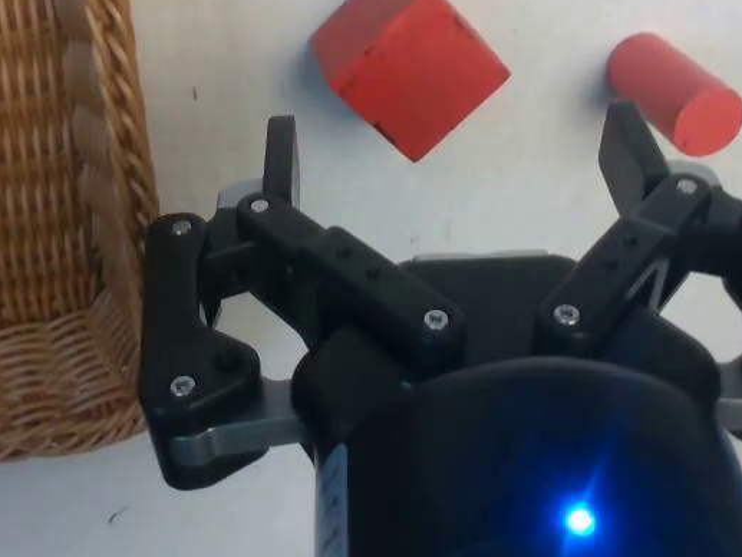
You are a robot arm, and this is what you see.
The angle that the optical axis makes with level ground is 53°.
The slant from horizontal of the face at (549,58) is 0°.
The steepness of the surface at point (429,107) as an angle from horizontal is 1°.
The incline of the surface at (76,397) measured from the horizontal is 71°.
